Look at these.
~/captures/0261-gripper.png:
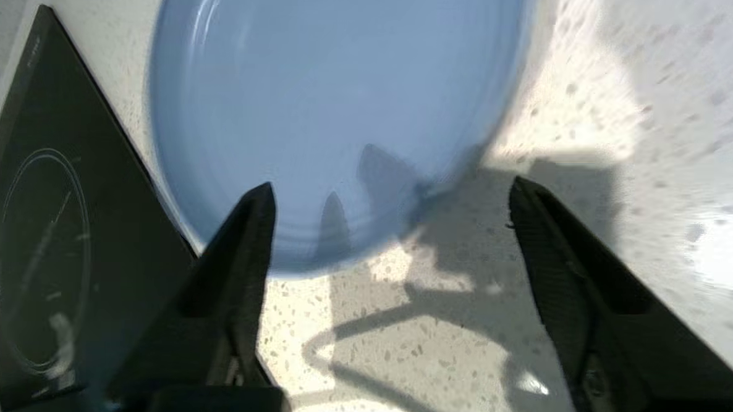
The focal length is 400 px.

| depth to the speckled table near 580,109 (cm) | 14 |
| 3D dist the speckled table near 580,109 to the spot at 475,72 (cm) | 4 |
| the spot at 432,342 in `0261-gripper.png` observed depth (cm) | 16 |
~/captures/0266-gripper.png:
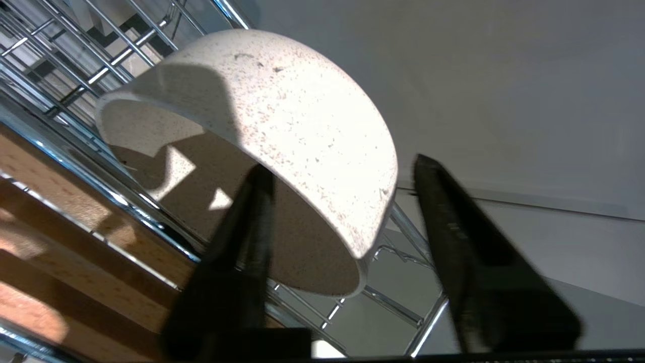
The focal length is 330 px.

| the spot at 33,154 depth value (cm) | 10 |
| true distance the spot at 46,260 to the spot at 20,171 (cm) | 3 |
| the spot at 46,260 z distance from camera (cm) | 10 |
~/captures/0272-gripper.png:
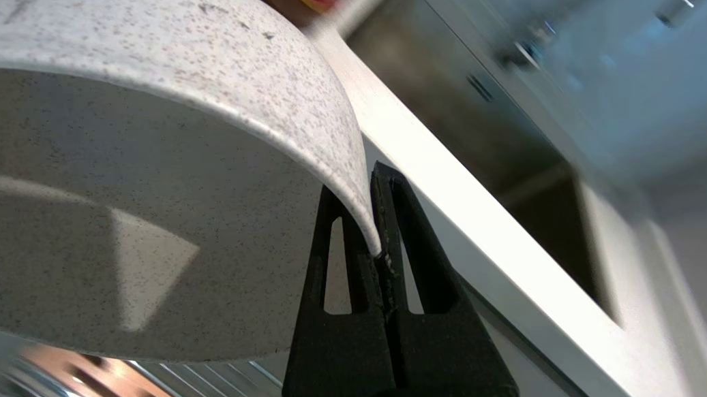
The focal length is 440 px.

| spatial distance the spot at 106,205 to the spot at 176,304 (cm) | 5 |
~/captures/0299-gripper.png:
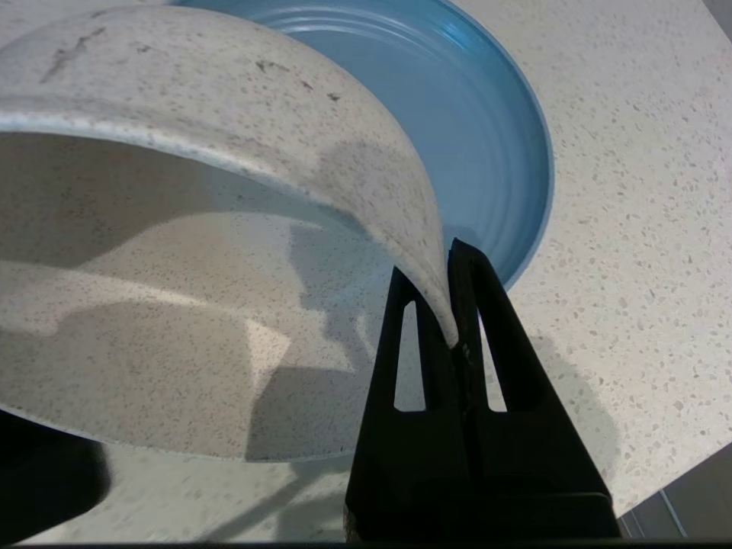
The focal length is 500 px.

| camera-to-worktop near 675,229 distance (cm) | 26 |
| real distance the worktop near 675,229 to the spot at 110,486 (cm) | 29 |
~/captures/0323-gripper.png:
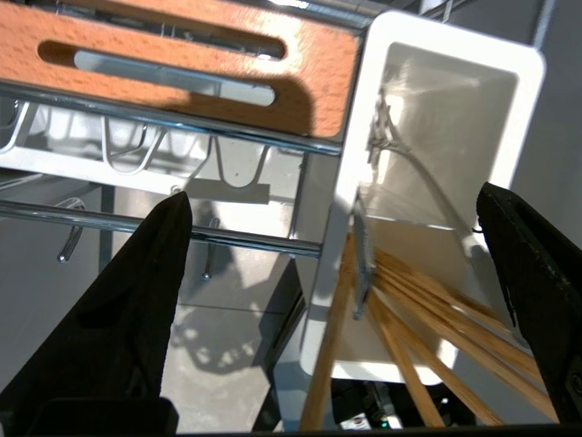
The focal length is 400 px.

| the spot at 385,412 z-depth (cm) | 67 |
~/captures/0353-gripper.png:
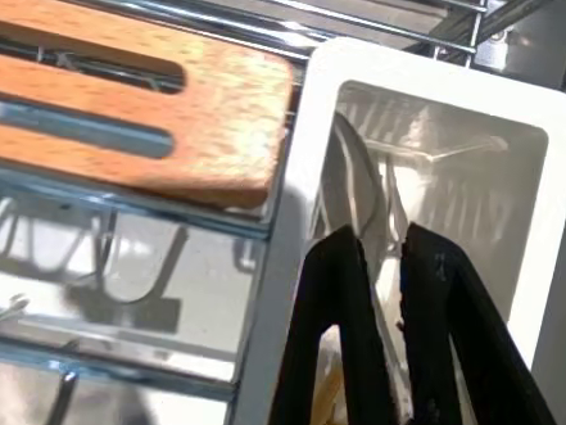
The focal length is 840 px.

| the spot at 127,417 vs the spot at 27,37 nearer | spot at 27,37 |
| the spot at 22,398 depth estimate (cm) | 81 |
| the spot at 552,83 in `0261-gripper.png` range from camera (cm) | 14 |
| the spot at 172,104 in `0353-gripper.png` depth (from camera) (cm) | 22 |
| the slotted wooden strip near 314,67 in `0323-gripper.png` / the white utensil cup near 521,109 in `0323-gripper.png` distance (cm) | 9 |
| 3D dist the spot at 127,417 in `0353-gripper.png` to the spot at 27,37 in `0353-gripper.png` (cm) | 64 |
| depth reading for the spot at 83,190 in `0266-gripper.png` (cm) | 11 |
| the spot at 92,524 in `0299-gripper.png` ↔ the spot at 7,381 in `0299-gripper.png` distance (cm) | 7 |
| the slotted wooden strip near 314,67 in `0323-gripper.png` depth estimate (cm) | 15 |
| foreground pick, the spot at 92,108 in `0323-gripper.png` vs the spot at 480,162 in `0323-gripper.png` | spot at 92,108 in `0323-gripper.png` |
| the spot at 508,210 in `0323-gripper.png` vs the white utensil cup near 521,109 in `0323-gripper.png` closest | spot at 508,210 in `0323-gripper.png` |
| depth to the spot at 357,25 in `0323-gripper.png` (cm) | 15 |
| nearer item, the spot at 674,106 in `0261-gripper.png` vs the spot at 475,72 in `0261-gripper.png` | spot at 674,106 in `0261-gripper.png` |
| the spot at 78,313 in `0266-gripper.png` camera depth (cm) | 11 |
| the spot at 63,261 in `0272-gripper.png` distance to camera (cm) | 15 |
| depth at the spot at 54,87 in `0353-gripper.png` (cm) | 22 |
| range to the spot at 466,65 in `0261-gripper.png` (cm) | 15 |
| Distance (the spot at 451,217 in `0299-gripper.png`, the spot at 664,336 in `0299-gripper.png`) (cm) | 12 |
